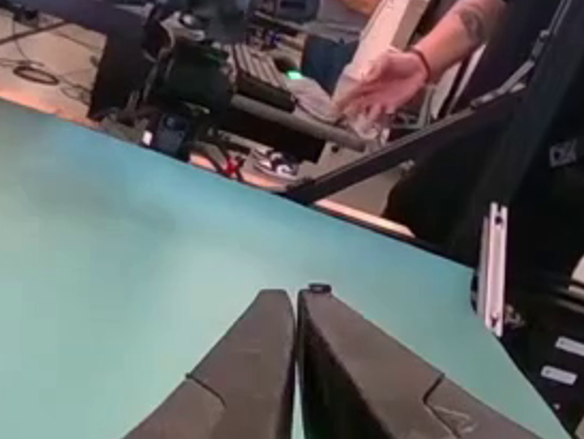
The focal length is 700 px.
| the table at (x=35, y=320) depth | 0.44 m. |
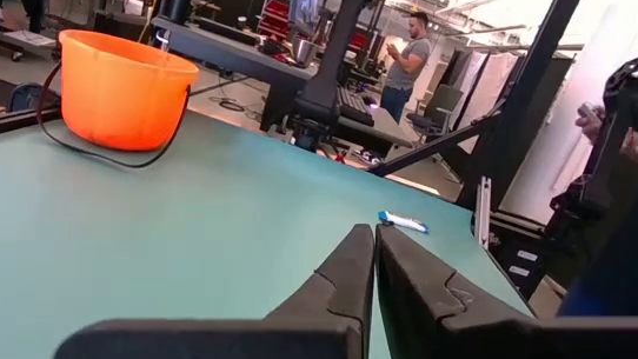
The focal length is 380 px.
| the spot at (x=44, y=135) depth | 0.54 m. |
